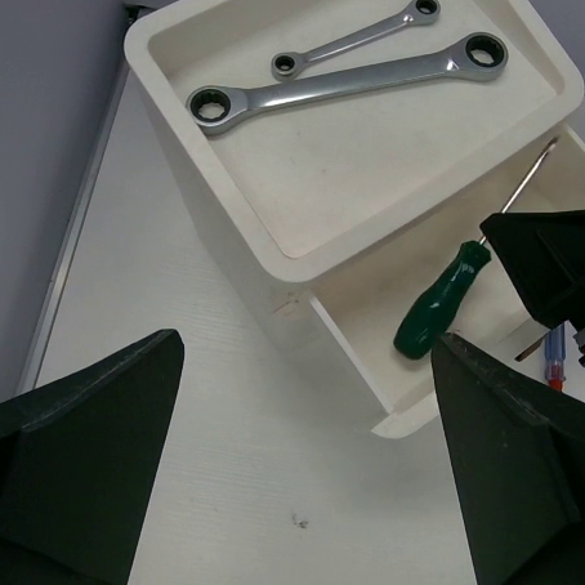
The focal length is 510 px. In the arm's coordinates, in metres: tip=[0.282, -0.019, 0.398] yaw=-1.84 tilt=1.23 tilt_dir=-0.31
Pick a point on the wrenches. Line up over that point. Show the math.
Wrenches: pixel (344, 83)
Going straight down, the gripper lands at: (284, 427)
Offset right in the image: about 0.031 m
Offset up in the image: about 0.213 m
Image right, in the arm's axes = (cos(yaw), sin(yaw)) = (cos(-1.84), sin(-1.84)) = (-0.266, -0.964)
Image up, in the arm's axes = (-sin(yaw), cos(yaw)) = (0.964, -0.266)
Move = offset right * image right + offset up * image up = 0.031 * (-0.266, -0.964) + 0.213 * (0.964, -0.266) = (0.197, -0.087) m
New position = tip + move = (0.282, -0.019) + (0.197, -0.087) = (0.479, -0.106) m
Distance to move = sqrt(0.197^2 + (-0.087)^2) = 0.215 m
Lined up to begin with (within 0.02 m)? 0.215 >= 0.02, so no
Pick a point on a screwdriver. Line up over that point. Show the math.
Screwdriver: pixel (440, 308)
Going straight down, the gripper lands at: (284, 427)
Offset right in the image: about 0.104 m
Offset up in the image: about 0.070 m
Image right, in the arm's axes = (cos(yaw), sin(yaw)) = (cos(-1.84), sin(-1.84)) = (-0.266, -0.964)
Image up, in the arm's axes = (-sin(yaw), cos(yaw)) = (0.964, -0.266)
Move = offset right * image right + offset up * image up = 0.104 * (-0.266, -0.964) + 0.070 * (0.964, -0.266) = (0.040, -0.119) m
New position = tip + move = (0.282, -0.019) + (0.040, -0.119) = (0.322, -0.138) m
Distance to move = sqrt(0.040^2 + (-0.119)^2) = 0.126 m
Lined up to begin with (within 0.02 m)? 0.126 >= 0.02, so no
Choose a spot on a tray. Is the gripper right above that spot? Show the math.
Tray: pixel (525, 44)
Going straight down, the gripper lands at: (284, 427)
Offset right in the image: about 0.162 m
Offset up in the image: about 0.253 m
Image right, in the arm's axes = (cos(yaw), sin(yaw)) = (cos(-1.84), sin(-1.84)) = (-0.266, -0.964)
Image up, in the arm's axes = (-sin(yaw), cos(yaw)) = (0.964, -0.266)
Move = offset right * image right + offset up * image up = 0.162 * (-0.266, -0.964) + 0.253 * (0.964, -0.266) = (0.201, -0.223) m
New position = tip + move = (0.282, -0.019) + (0.201, -0.223) = (0.483, -0.242) m
Distance to move = sqrt(0.201^2 + (-0.223)^2) = 0.300 m
Lined up (within 0.02 m)? 0.300 >= 0.02, so no
